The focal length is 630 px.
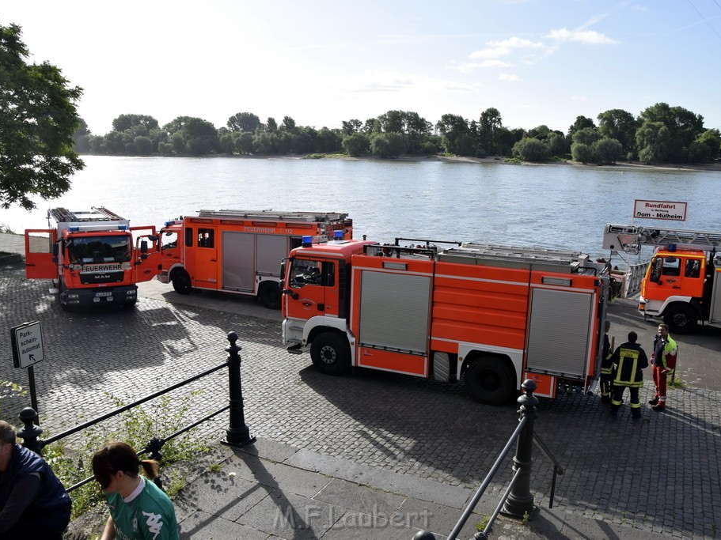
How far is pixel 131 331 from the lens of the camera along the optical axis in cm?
1545

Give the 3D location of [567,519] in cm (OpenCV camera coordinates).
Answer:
(221, 267, 678)

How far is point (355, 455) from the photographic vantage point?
8.55 metres

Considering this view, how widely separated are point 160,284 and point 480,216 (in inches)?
1729

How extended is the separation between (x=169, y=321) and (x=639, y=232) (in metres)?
14.6

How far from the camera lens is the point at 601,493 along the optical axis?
7578 millimetres

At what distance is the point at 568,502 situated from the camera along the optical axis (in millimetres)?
7322

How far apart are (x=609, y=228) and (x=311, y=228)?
34.2ft

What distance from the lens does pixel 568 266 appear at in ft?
32.9

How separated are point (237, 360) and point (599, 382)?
6.85 m

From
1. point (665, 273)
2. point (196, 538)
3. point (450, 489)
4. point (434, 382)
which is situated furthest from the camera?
point (665, 273)

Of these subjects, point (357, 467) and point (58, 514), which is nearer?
point (58, 514)

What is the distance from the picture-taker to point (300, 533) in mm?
6266

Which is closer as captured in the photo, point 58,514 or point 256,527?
point 58,514

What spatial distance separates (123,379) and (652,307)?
13756mm

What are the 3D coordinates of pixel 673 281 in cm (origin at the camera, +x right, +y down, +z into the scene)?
(843, 30, 1710)

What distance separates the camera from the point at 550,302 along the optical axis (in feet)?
33.0

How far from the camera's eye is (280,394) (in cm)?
1099

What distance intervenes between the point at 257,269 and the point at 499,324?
9.55 metres

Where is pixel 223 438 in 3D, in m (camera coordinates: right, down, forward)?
(-1.87, 2.30, 8.59)

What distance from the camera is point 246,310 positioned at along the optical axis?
17.9 metres

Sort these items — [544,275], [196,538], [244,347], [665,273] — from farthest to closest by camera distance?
[665,273], [244,347], [544,275], [196,538]

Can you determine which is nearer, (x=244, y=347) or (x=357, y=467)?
(x=357, y=467)
